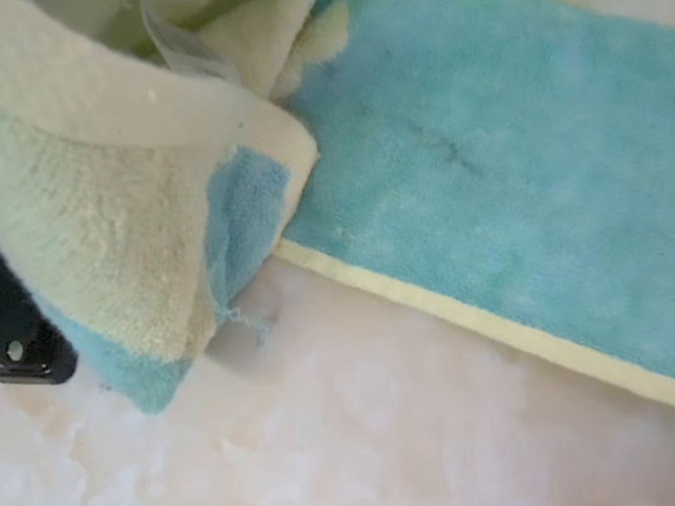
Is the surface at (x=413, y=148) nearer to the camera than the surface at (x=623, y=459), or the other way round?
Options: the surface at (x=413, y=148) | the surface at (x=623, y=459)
the surface at (x=623, y=459)
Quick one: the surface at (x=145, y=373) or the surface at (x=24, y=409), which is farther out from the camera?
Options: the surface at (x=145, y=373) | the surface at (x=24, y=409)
the surface at (x=24, y=409)
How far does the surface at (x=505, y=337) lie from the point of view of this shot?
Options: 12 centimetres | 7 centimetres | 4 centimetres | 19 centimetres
19 centimetres
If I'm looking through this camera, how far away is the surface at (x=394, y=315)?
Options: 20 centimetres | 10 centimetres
20 centimetres
